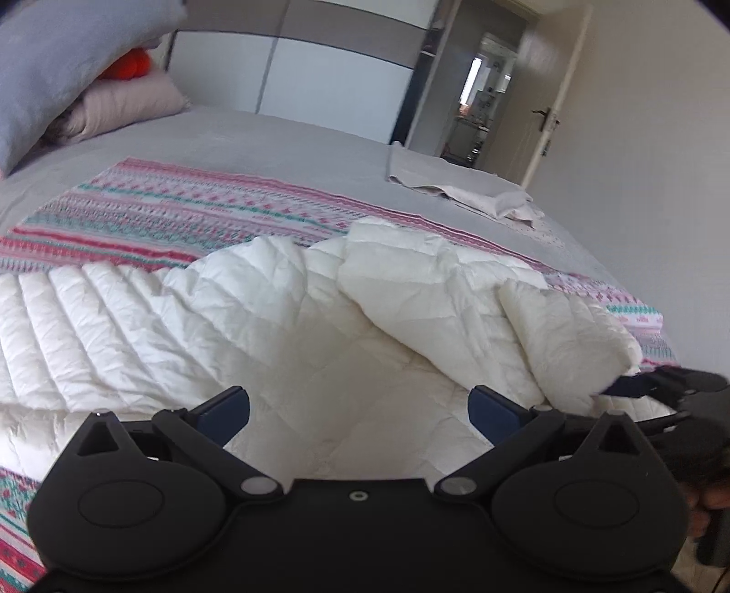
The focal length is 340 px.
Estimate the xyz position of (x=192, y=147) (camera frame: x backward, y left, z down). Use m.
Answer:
(-0.650, 0.377, -0.368)

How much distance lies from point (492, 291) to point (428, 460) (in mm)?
207

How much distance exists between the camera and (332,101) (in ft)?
5.944

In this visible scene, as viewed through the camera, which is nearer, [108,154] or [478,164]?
[108,154]

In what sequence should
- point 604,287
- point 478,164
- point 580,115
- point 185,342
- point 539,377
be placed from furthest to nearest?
point 478,164 > point 580,115 > point 604,287 > point 539,377 > point 185,342

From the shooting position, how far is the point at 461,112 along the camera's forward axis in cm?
354.4

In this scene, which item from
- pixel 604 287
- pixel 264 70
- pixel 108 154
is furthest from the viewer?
pixel 264 70

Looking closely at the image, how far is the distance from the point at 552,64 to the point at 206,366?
2643mm

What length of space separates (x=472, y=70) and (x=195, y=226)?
4.074m

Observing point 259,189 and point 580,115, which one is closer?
point 259,189

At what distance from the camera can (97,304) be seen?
7.50 inches

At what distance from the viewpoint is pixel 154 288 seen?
0.227m

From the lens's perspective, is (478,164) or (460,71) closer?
(478,164)

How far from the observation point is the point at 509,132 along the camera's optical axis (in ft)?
7.009

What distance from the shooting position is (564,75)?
147.3cm

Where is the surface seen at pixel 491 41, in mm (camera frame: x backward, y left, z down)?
(-2800, -1582, -3117)

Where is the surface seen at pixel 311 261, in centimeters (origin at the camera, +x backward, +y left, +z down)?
(-32.1, 4.3, -4.4)

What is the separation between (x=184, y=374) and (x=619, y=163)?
1.931 meters

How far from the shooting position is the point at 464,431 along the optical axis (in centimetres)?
21.1

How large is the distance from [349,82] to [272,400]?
2.103m

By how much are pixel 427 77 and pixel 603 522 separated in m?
2.303

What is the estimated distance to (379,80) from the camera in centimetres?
173.3

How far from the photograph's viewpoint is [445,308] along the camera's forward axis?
281mm
